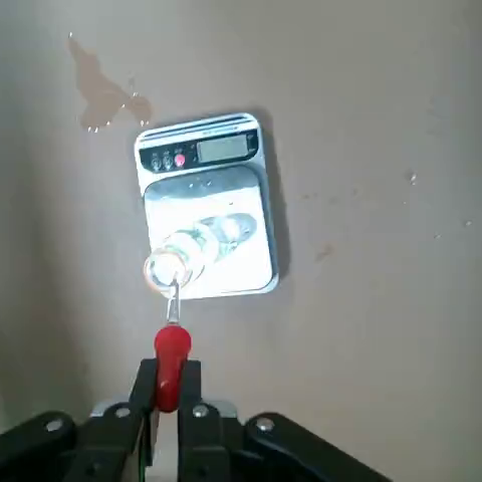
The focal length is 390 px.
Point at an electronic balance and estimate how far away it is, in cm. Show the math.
Location: (200, 168)
Edge pixels: (194, 121), (214, 297)
Size in the image = sqrt((214 - 194)^2 + (297 - 121)^2) = 177 px
Real size: about 20.5 cm
Distance = focal length * real size / size in the image = 390 * 20.5 / 177 = 45.2 cm
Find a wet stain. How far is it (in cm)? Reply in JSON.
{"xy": [104, 95], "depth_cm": 47.2}
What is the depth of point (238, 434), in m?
0.106
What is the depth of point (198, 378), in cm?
13.4
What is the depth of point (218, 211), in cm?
43.5
